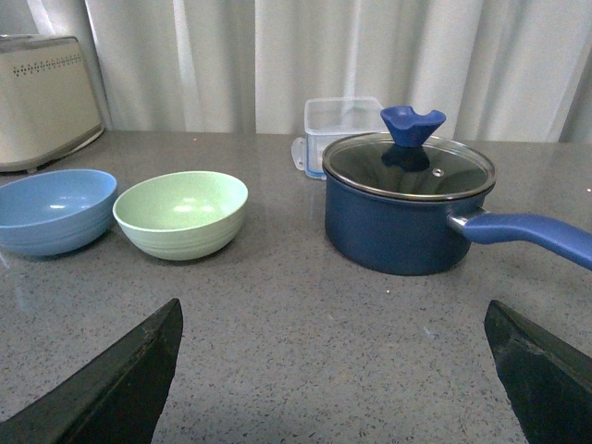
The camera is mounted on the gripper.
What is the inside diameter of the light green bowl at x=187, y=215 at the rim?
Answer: Approximately 12.3 centimetres
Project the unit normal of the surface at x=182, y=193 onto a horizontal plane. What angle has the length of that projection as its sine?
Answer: Approximately 72 degrees
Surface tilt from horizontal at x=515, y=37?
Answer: Approximately 85 degrees
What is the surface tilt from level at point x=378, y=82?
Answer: Approximately 86 degrees
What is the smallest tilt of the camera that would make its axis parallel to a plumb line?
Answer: Approximately 60 degrees
